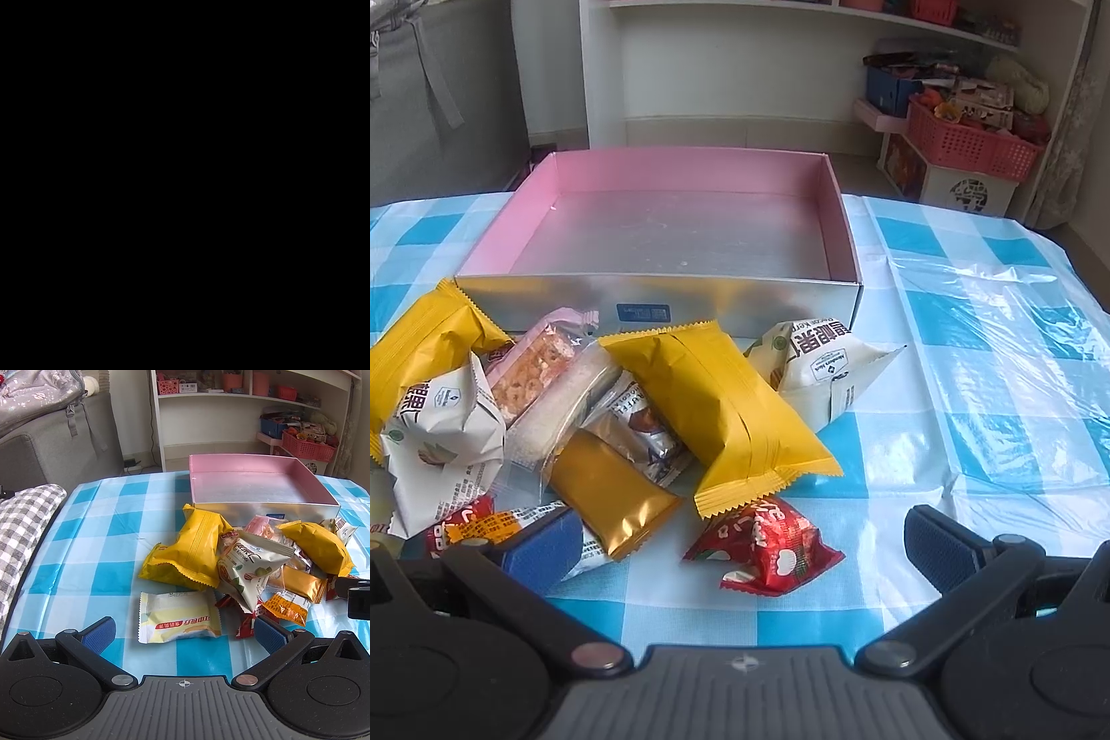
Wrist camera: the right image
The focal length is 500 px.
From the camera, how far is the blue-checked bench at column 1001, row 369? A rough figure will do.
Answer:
30 centimeters.
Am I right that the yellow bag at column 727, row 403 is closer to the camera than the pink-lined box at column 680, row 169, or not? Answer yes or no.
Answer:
Yes.
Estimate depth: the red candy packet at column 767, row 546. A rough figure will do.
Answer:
18 centimeters.
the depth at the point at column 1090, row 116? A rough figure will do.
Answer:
76 centimeters.
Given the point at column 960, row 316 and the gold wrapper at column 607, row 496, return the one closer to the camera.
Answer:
The gold wrapper at column 607, row 496.
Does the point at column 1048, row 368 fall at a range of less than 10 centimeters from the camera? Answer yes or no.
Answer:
No.
